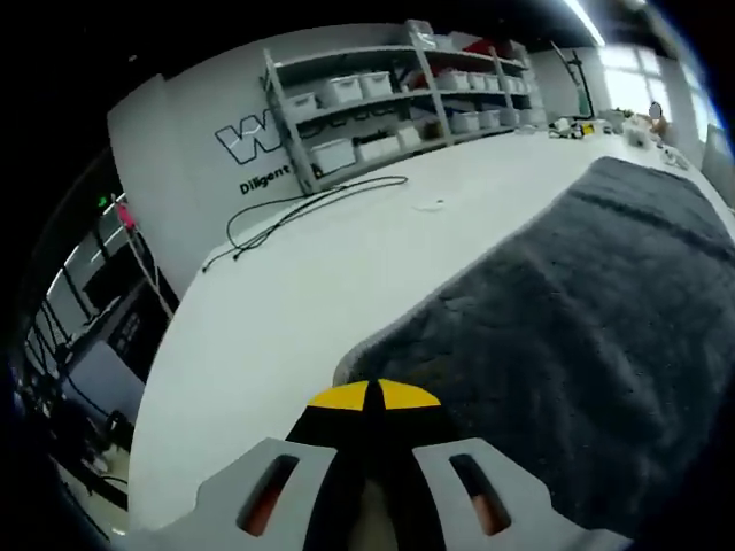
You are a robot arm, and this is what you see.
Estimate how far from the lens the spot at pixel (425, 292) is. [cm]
Approximately 19 cm.
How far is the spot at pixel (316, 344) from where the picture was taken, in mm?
Its depth is about 179 mm.
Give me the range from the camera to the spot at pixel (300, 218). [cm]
59 cm.
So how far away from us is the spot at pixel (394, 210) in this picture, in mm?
About 392 mm.
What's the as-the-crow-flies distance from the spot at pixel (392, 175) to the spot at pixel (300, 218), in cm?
That's roughly 32 cm.
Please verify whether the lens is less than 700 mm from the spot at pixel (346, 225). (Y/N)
Y
